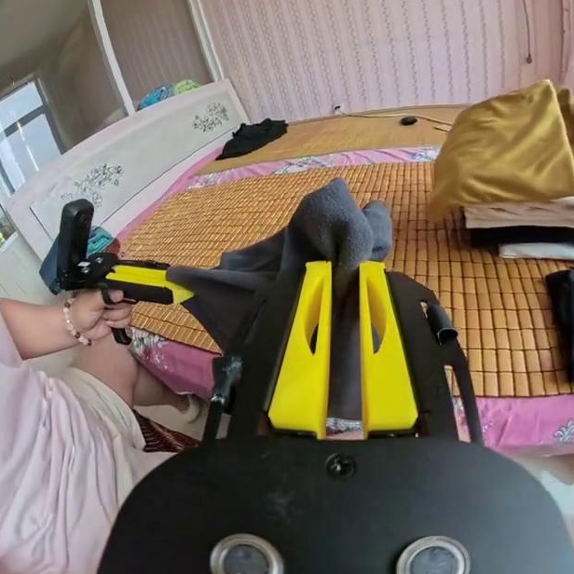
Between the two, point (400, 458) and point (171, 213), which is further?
point (171, 213)

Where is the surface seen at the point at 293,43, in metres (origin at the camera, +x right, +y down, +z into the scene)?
(-0.051, -1.645, 1.311)

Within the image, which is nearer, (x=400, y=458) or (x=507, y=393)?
(x=400, y=458)

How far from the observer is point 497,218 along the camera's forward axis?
33.4cm

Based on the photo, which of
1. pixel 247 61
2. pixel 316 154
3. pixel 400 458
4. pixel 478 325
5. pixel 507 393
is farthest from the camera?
pixel 247 61

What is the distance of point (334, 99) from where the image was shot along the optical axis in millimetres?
1555

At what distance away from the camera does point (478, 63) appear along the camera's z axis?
947mm

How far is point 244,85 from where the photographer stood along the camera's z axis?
1.68 meters

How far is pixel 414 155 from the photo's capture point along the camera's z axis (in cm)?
81.7

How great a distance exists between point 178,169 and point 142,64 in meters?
1.40

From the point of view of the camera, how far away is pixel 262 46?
138.4 centimetres

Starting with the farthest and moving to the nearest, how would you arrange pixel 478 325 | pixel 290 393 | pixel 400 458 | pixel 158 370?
pixel 158 370 → pixel 478 325 → pixel 290 393 → pixel 400 458

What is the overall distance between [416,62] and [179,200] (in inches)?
65.80

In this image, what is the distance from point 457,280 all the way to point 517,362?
0.18 metres

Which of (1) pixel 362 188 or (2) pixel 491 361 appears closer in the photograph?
(2) pixel 491 361

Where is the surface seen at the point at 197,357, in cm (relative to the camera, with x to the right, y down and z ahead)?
(-18.3, 14.1, 51.1)

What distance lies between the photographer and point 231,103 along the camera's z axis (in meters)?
1.75

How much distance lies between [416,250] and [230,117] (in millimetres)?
1918

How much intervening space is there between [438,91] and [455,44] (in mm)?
358

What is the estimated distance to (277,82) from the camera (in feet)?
5.22

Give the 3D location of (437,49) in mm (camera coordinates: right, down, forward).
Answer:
(866, -1486, 1006)

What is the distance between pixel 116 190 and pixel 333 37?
1.61 meters

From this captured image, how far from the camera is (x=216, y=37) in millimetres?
1398
